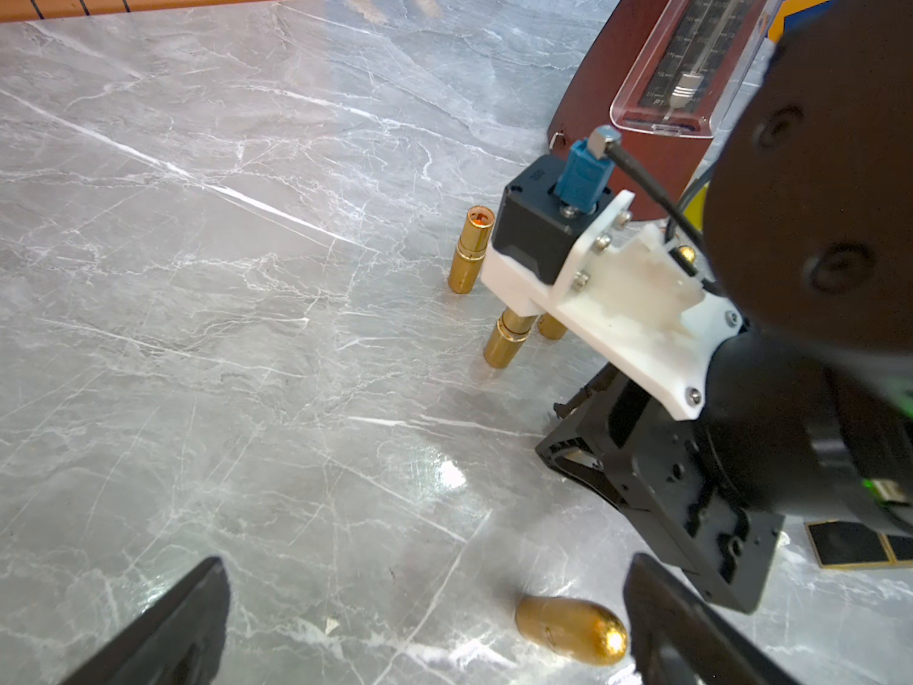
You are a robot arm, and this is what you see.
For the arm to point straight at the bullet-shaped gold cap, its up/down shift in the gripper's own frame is 62 mm down.
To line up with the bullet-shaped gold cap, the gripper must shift right.
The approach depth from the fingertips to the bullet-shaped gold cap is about 25 mm.
